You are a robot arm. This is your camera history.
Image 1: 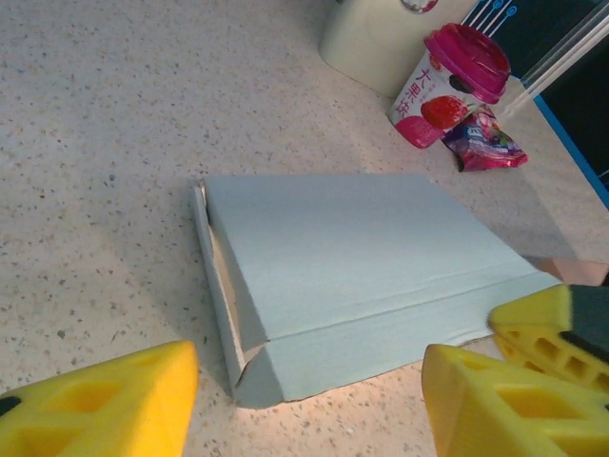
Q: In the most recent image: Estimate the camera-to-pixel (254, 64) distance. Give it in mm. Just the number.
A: 383
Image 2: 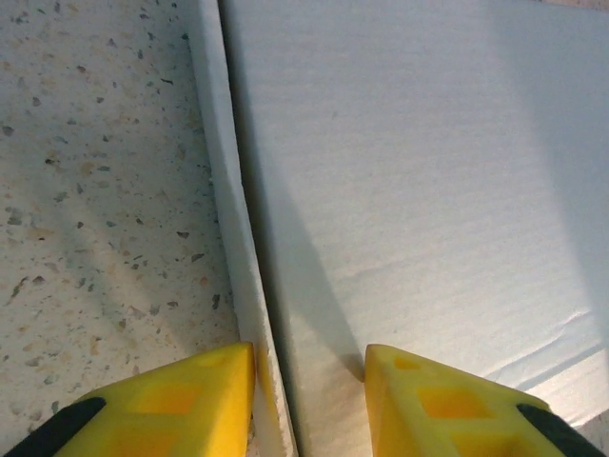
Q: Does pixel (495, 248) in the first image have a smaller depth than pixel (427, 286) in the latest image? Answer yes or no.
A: No
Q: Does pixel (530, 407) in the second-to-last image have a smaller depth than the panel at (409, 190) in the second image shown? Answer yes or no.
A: Yes
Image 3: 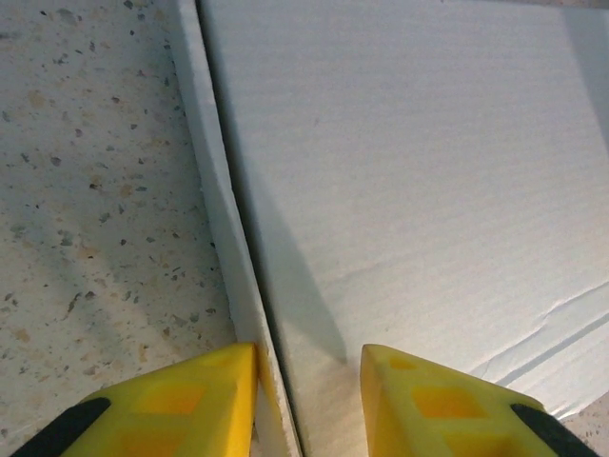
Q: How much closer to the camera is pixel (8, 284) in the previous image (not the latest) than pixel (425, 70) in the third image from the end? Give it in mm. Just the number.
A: 294
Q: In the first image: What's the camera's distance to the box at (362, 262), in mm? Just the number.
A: 207
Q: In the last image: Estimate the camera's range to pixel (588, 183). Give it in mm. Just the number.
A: 156
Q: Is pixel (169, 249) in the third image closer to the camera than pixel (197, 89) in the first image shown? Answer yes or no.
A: Yes
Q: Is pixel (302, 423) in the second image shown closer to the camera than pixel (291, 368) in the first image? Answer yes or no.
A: Yes
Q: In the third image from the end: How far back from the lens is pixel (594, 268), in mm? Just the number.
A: 378
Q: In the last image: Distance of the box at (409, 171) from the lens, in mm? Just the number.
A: 113
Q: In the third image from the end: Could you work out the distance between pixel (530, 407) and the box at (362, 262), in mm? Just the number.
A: 138
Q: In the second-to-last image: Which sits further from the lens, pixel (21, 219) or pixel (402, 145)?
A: pixel (402, 145)
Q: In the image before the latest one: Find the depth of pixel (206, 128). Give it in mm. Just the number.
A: 107
